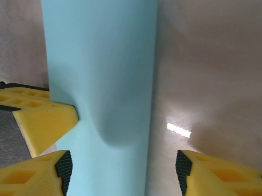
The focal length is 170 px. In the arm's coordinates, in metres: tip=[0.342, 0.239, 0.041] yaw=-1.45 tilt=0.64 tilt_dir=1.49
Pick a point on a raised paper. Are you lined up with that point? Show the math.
Raised paper: pixel (106, 75)
Where the gripper would land if lowered vertically: (147, 136)
Offset right in the picture ≈ -0.024 m
Offset up in the picture ≈ 0.041 m
Picture right, in the arm's axes = (cos(yaw), sin(yaw)) = (cos(-1.45), sin(-1.45)) = (0.121, -0.993)
Picture up, in the arm's axes = (-sin(yaw), cos(yaw)) = (0.993, 0.121)
Move = offset right × picture right + offset up × picture up = -0.024 × (0.121, -0.993) + 0.041 × (0.993, 0.121) = (0.038, 0.029) m
Goal = tip + move = (0.342, 0.239) + (0.038, 0.029) = (0.380, 0.268) m
Distance to move = √(0.038² + 0.029²) = 0.048 m
Lined up (within 0.02 m)? 0.048 ≥ 0.02, so no
